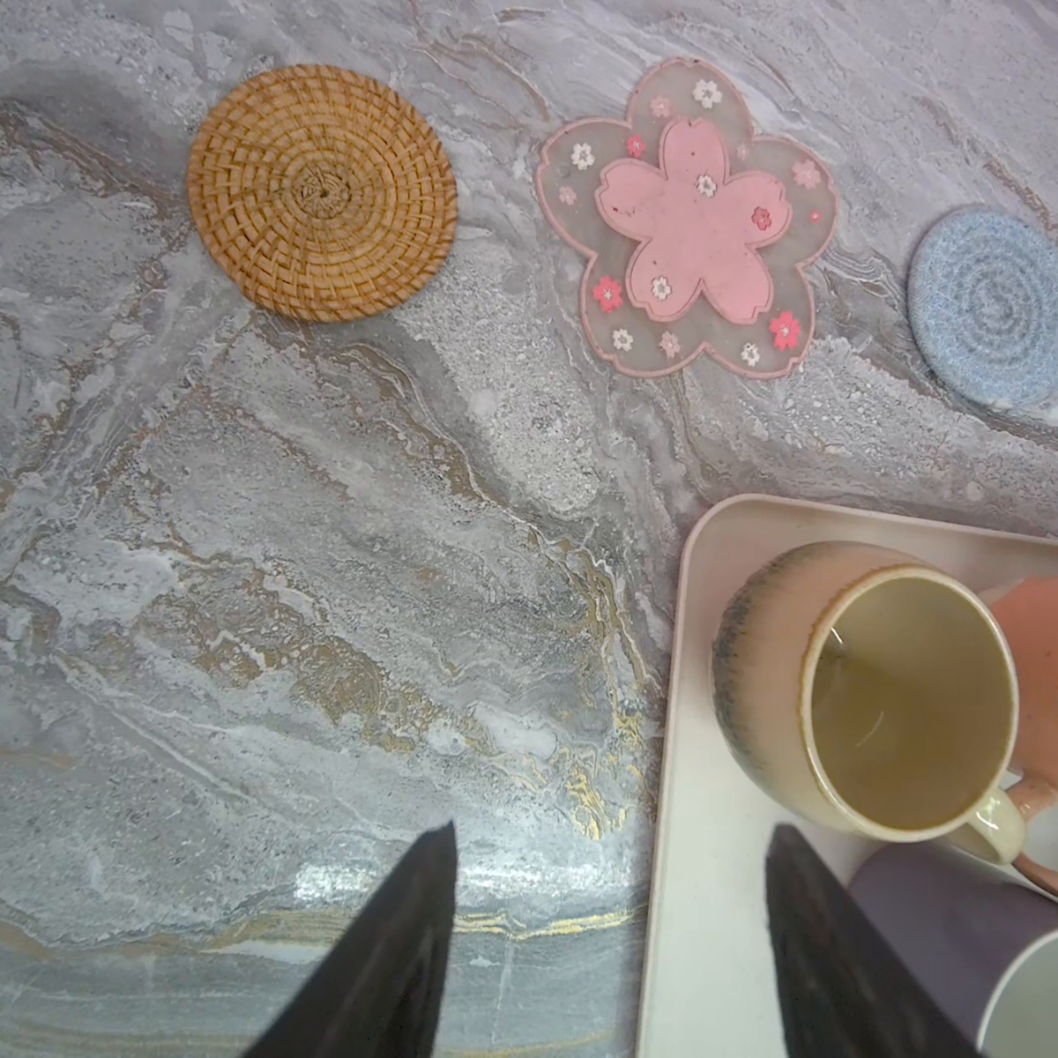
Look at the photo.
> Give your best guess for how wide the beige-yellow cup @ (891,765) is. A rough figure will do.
~106 mm
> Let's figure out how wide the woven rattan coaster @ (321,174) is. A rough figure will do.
~106 mm
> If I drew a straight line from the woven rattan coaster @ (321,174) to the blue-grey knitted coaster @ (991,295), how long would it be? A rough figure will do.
~340 mm
